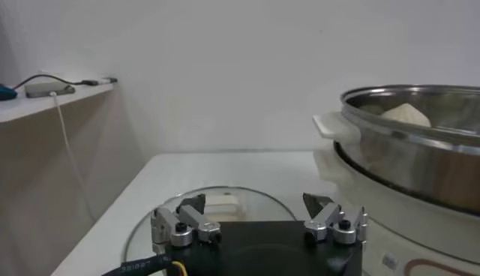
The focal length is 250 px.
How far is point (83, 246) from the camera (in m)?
0.39
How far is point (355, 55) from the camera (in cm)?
61.6
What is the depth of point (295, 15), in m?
0.59
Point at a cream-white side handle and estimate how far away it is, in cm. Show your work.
Pixel: (335, 127)
Edges: (316, 127), (358, 127)
Size in the image = 358 - 316 = 42 px
True size ≈ 4.9 cm
Distance = focal length * true size / size in the image = 250 * 4.9 / 42 = 29.2 cm
